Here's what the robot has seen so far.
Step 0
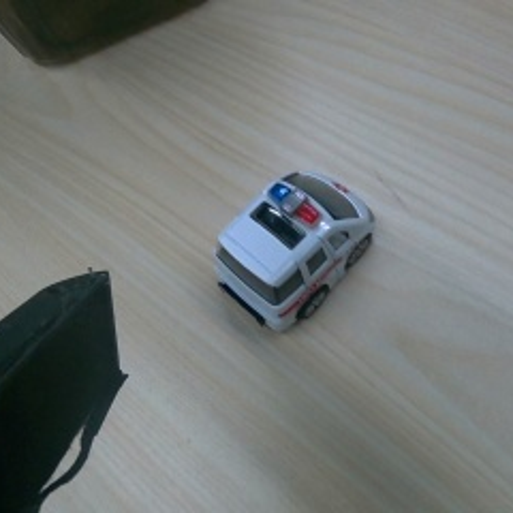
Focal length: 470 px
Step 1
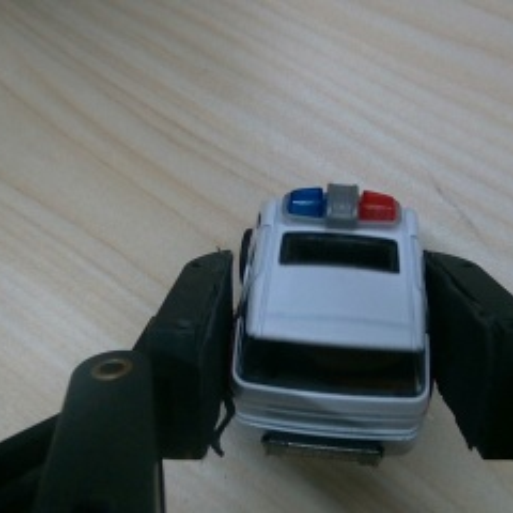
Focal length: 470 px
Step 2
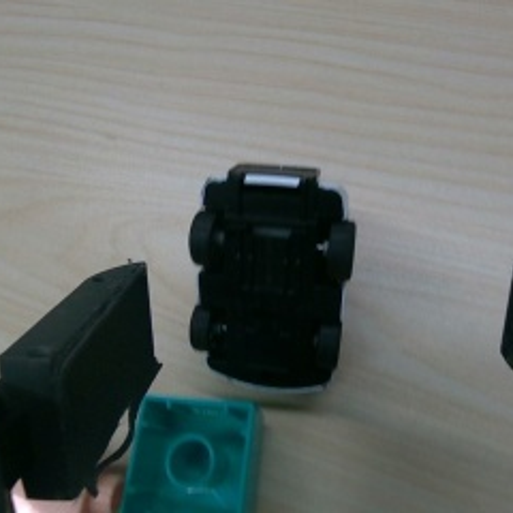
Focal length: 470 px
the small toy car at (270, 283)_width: 0.041 m
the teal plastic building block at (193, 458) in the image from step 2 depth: 0.126 m
